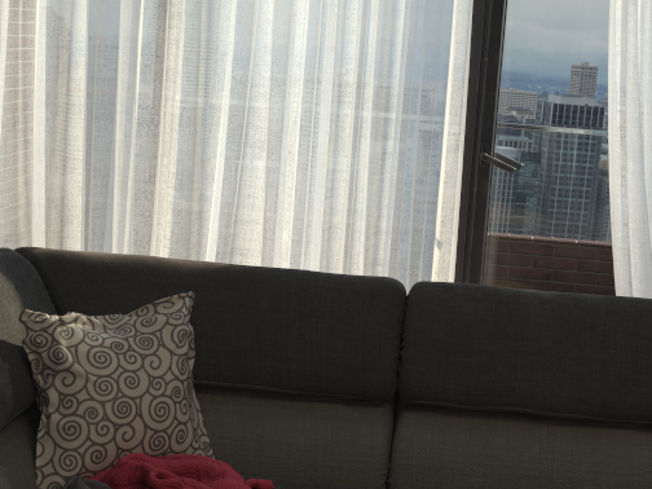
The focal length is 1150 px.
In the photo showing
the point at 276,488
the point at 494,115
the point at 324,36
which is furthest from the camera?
the point at 494,115

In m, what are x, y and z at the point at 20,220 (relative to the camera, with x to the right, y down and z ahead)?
(-1.13, -0.09, 4.42)

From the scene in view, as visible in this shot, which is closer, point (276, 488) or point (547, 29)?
point (276, 488)

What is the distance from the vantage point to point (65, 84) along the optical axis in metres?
4.38

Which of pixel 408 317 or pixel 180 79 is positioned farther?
pixel 180 79

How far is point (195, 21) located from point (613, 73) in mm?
1507

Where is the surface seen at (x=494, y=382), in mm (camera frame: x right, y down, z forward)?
(377, 308, 2561)

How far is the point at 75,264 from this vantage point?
2804 mm

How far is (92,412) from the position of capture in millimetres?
2398

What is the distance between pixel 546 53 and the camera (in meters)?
4.47

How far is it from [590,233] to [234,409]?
2307mm

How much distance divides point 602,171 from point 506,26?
0.70 m

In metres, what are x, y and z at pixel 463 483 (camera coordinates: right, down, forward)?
(0.30, 0.52, 2.53)

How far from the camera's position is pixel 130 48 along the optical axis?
13.8 ft

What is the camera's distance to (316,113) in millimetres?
4304

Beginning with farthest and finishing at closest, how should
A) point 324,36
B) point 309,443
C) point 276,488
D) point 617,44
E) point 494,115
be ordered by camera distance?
point 494,115, point 324,36, point 617,44, point 309,443, point 276,488

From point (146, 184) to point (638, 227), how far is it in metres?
1.80

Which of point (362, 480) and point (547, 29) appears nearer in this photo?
point (362, 480)

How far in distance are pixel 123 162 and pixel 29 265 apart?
1.55m

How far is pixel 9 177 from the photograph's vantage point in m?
4.36

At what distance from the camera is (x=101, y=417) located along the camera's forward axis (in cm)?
240

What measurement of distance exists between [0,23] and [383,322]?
244 centimetres

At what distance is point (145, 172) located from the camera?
432 centimetres
